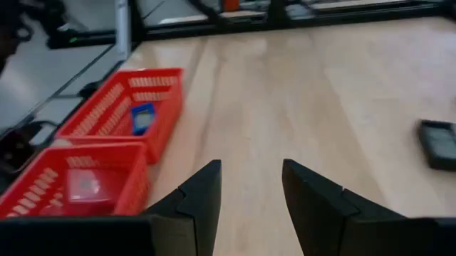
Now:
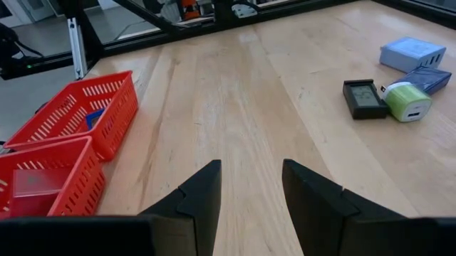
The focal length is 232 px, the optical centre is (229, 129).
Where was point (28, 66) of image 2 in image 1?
[73, 39]
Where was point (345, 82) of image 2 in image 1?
[422, 122]
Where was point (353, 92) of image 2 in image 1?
[430, 134]
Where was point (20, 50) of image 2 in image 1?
[66, 23]
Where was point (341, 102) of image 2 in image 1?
[412, 142]
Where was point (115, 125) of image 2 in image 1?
[163, 127]
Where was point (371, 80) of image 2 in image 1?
[449, 124]
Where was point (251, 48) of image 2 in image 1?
[305, 57]
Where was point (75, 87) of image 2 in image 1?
[123, 76]
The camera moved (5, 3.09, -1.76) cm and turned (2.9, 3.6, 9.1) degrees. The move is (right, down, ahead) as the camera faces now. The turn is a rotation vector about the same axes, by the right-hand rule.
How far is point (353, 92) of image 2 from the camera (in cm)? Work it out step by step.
In image 1: (430, 134)
Lens distortion: small
Without the rotation = (430, 134) rotated by (-2.9, -3.6, -9.1) degrees = (405, 116)
Disparity in x = 405 − 353 = 52 px
Pixels from centre = 405 − 229 = 176 px
Depth = (focal length × move right − pixels from centre × move ahead) ÷ disparity = (232 × 5 − 176 × (-1.76)) ÷ 52 = (1160 − (-309.76)) ÷ 52 = 1469.76 ÷ 52 = 28.3 cm
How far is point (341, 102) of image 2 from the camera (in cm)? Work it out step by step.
In image 1: (412, 142)
Lens distortion: small
Without the rotation = (412, 142) rotated by (-2.9, -3.6, -9.1) degrees = (390, 126)
Disparity in x = 390 − 341 = 49 px
Pixels from centre = 390 − 229 = 161 px
Depth = (focal length × move right − pixels from centre × move ahead) ÷ disparity = (232 × 5 − 161 × (-1.76)) ÷ 49 = (1160 − (-283.36)) ÷ 49 = 1443.36 ÷ 49 = 29.5 cm
